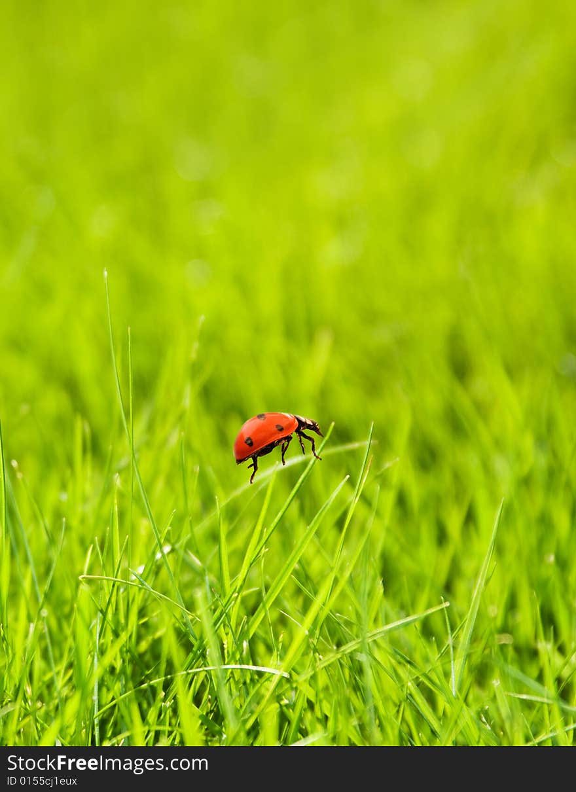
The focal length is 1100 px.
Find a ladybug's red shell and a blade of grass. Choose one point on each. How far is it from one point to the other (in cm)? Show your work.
Ladybug's red shell: at (262, 433), depth ≈ 9.6 cm
Blade of grass: at (475, 604), depth ≈ 9.8 cm
Difference across the image ≈ 2.4 cm
Depth difference = 9.8 − 9.6 = 0.2 cm
Total distance = √(difference across the image² + depth difference²) = √(2.4² + 0.2²) = 2.4 cm
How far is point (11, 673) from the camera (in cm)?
10.3
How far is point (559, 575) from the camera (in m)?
0.120
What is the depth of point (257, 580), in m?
0.121
